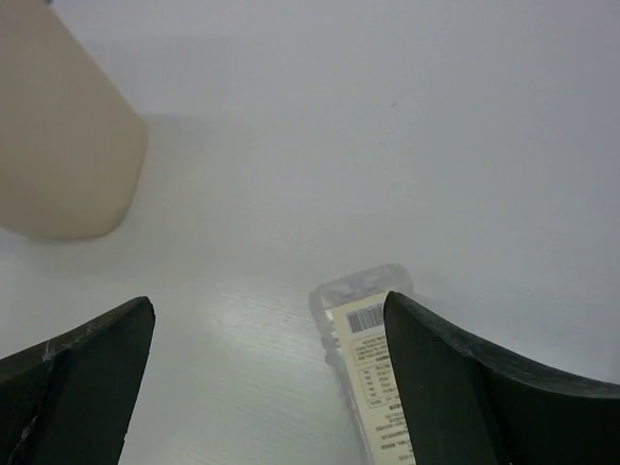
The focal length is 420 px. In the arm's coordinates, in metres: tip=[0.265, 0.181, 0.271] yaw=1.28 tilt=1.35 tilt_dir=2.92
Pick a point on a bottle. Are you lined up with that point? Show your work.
Bottle: at (42, 141)
Spot straight below the gripper: (348, 380)
Gap right in the image ≈ -0.248 m
Gap up in the image ≈ 0.210 m
Image right, in the arm's axes = (cos(yaw), sin(yaw)) = (cos(1.28), sin(1.28)) = (0.287, 0.958)
Image up, in the arm's axes = (-sin(yaw), cos(yaw)) = (-0.958, 0.287)
Move = gap right * image right + gap up * image up = -0.248 * (0.287, 0.958) + 0.210 * (-0.958, 0.287) = (-0.272, -0.177) m
Goal = tip + move = (0.265, 0.181) + (-0.272, -0.177) = (-0.007, 0.004) m
Length of the move = sqrt((-0.272)^2 + (-0.177)^2) = 0.325 m
Lined up (within 0.02 m)? 0.325 >= 0.02, so no
